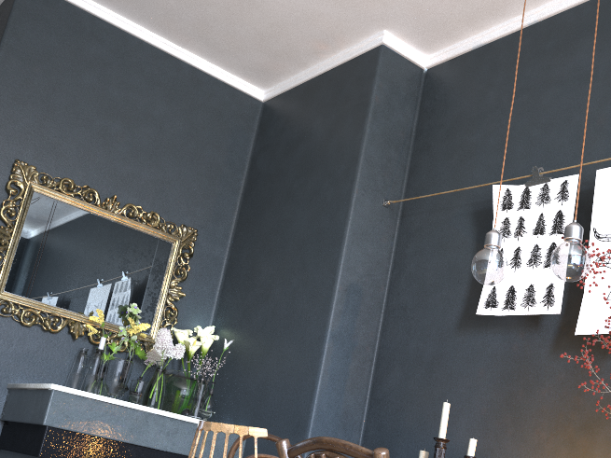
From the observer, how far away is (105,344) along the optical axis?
13.8 ft

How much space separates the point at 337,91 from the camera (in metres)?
4.40

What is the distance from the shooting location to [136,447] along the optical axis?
3654mm

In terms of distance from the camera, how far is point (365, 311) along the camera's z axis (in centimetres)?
388

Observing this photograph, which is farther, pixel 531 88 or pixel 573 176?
pixel 531 88

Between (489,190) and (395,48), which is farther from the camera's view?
(395,48)

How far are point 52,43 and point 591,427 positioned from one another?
321cm

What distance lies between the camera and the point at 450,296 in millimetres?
3613

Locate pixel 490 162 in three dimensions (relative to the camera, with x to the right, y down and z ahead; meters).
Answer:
(0.83, -0.30, 3.70)

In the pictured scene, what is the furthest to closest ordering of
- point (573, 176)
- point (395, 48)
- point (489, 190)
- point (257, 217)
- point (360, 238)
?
point (257, 217)
point (395, 48)
point (360, 238)
point (489, 190)
point (573, 176)

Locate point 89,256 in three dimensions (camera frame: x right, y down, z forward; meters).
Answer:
(-1.11, 0.14, 4.25)

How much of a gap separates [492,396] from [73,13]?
2.92 m

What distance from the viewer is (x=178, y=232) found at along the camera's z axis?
4.58m

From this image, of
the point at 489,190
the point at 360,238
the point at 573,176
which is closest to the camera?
the point at 573,176

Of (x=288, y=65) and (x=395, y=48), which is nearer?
(x=395, y=48)

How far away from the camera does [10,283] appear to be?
13.1 ft

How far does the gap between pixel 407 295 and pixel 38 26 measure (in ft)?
7.61

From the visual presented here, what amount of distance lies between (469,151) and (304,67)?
1.26 m

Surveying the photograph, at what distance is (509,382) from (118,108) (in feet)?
8.40

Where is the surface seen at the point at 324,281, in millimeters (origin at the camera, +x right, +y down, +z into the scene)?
(88, 247, 3895)

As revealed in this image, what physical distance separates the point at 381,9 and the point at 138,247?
175 cm

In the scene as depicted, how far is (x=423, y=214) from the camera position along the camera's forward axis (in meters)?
3.96

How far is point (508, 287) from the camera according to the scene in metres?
3.22
